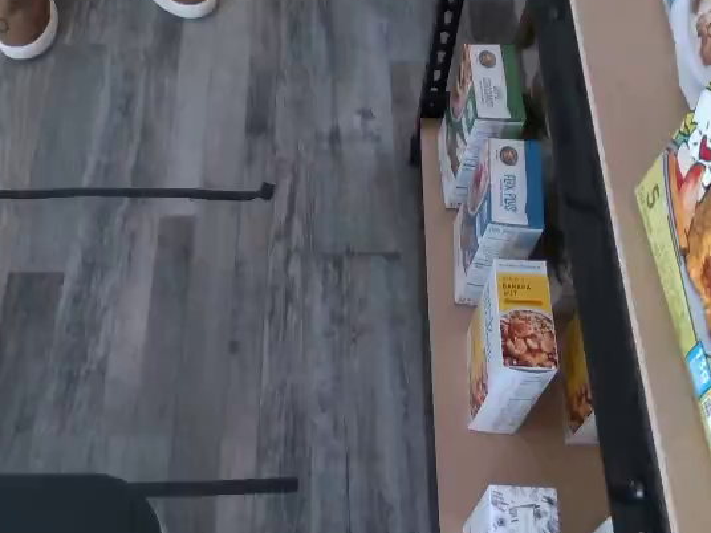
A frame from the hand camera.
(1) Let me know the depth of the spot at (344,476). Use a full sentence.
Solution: The spot at (344,476) sits 0.992 metres from the camera.
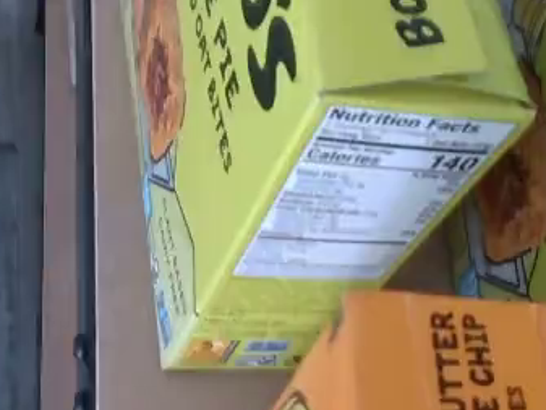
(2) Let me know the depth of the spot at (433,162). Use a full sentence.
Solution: The spot at (433,162) sits 0.209 metres from the camera.
